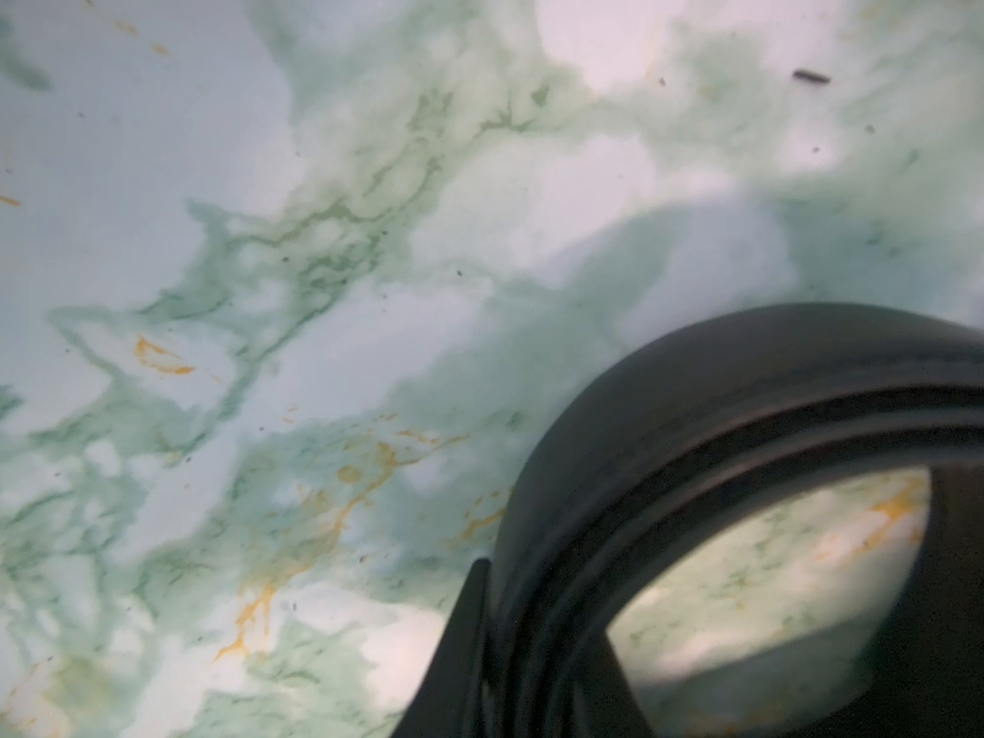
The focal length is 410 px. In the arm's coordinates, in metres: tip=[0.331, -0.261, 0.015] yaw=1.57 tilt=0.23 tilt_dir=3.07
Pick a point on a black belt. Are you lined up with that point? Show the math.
Black belt: at (981, 641)
Where the gripper would land: (515, 581)
Offset right in the picture ≈ 0.108 m
Offset up in the picture ≈ -0.015 m
Picture right, in the arm's axes = (cos(yaw), sin(yaw)) = (cos(1.57), sin(1.57)) = (0.001, 1.000)
Picture up, in the arm's axes = (-sin(yaw), cos(yaw)) = (-1.000, 0.001)
Move = offset right * picture right + offset up * picture up = 0.108 * (0.001, 1.000) + (-0.015) * (-1.000, 0.001) = (0.015, 0.108) m
Goal = tip + move = (0.331, -0.261) + (0.015, 0.108) = (0.346, -0.153) m
Length of the move = sqrt(0.015^2 + 0.108^2) = 0.109 m
Lined up (within 0.02 m)? 0.109 >= 0.02, so no
